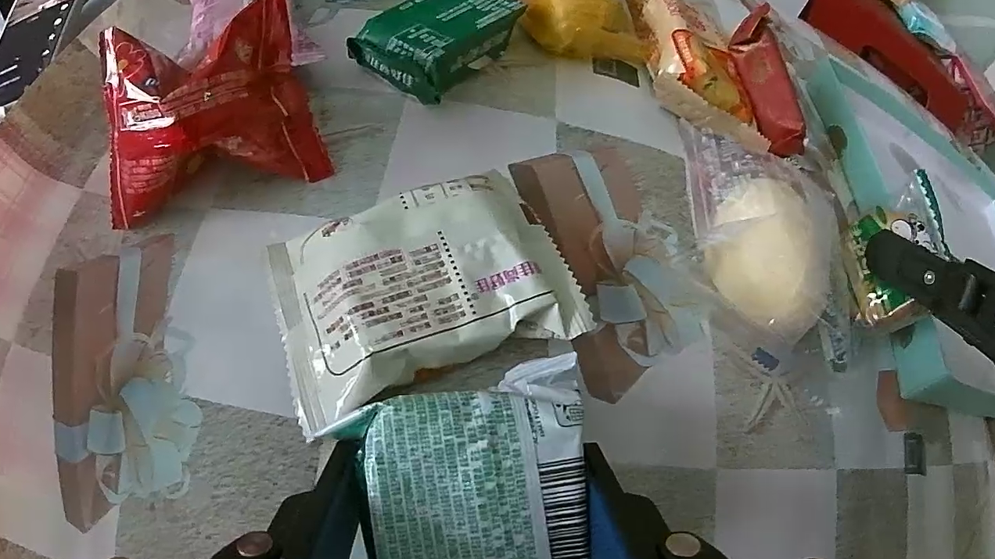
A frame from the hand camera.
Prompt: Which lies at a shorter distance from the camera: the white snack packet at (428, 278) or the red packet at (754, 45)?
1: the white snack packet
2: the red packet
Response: 1: the white snack packet

